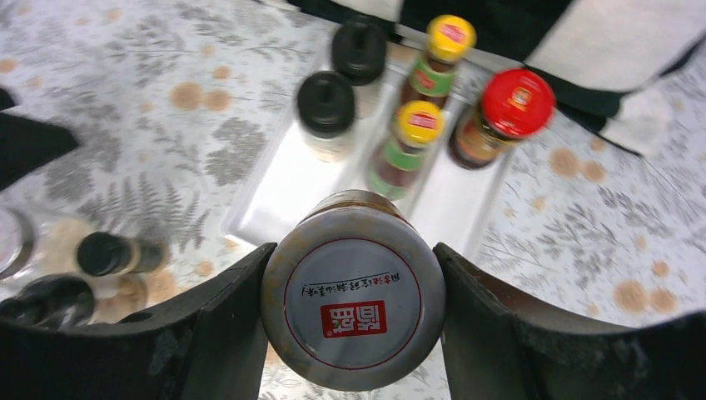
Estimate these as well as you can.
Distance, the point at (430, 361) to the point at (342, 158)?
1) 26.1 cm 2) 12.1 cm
1)
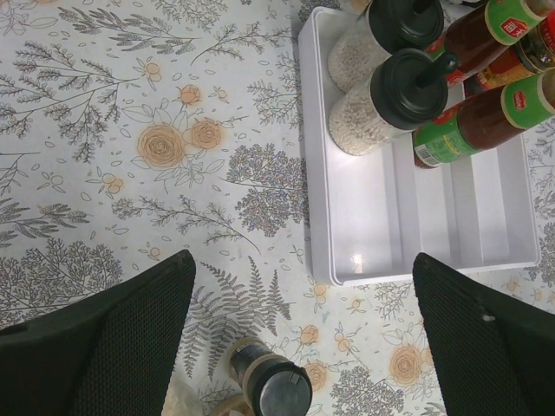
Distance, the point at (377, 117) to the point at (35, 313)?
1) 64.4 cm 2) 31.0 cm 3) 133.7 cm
2)
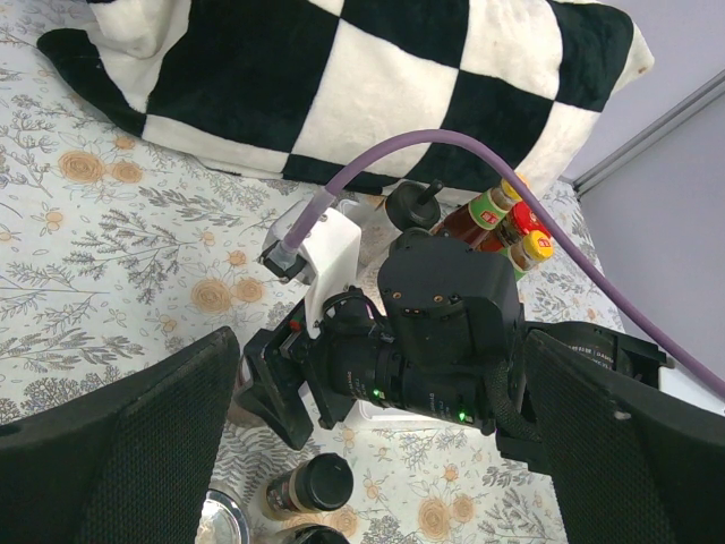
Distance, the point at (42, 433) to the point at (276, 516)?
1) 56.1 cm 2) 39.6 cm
2)
